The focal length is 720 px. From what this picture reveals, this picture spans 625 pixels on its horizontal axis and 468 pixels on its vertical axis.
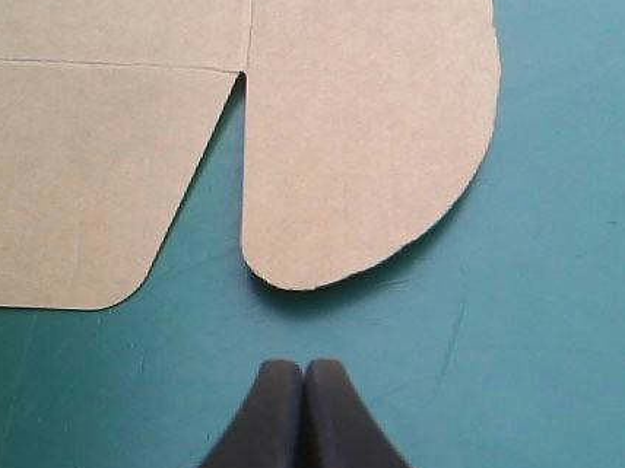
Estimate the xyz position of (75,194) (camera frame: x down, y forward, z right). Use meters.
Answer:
(-0.013, 0.236, -0.078)

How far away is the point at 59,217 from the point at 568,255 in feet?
0.544

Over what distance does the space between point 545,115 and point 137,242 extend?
0.492 feet

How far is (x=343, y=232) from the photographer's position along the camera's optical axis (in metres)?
0.231

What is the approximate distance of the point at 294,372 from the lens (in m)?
0.112

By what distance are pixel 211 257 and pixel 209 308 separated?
1.7cm

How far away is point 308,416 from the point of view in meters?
0.100

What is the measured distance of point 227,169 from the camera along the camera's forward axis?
0.245 m

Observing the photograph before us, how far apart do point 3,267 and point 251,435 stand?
161 millimetres

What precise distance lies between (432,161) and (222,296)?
84 mm

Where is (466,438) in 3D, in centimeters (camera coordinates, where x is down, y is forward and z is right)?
(6.0, 21.7, 4.5)

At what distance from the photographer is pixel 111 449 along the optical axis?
0.205m

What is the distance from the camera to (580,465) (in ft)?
0.706

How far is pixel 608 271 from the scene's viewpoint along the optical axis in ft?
0.772

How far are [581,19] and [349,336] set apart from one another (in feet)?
0.514

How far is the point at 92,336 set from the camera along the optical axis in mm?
218

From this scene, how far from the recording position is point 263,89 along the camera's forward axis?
0.254 m

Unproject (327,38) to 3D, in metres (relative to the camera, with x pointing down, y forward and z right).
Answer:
(-0.072, 0.264, 0.006)
